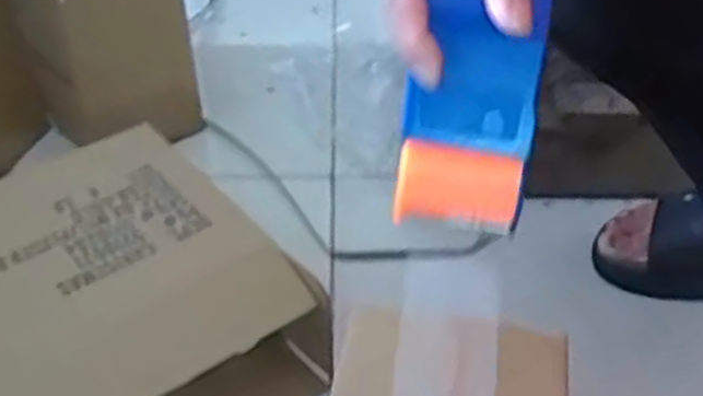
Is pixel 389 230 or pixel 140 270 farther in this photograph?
pixel 389 230

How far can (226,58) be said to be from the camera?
0.97m

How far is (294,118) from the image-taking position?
882mm

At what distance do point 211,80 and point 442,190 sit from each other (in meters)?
0.60

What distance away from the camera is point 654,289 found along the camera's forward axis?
679 mm

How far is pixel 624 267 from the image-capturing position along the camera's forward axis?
0.68 metres

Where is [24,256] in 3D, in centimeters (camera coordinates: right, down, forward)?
(-22.3, 4.0, 55.0)

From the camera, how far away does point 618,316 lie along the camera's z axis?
733 millimetres

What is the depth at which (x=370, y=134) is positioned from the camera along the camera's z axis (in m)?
0.83

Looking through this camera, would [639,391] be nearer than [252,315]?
No

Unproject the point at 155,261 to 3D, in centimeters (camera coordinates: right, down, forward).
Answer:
(-13.3, 4.4, 54.6)

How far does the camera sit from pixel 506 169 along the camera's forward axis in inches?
14.57

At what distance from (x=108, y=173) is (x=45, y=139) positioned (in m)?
0.28

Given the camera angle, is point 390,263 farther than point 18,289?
Yes

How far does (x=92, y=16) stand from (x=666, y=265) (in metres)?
0.54

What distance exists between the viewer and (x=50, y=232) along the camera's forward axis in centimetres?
57.1

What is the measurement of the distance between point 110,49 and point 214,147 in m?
0.14

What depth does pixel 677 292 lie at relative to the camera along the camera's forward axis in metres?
0.69

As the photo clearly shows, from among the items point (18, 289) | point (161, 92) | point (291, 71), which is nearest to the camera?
point (18, 289)

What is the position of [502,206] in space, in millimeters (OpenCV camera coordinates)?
(71, 4, 375)

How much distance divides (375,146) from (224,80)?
22.0cm

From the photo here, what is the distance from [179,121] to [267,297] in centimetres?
36.4

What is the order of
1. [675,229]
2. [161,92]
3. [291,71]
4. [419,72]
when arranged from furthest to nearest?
[291,71] > [161,92] > [675,229] > [419,72]
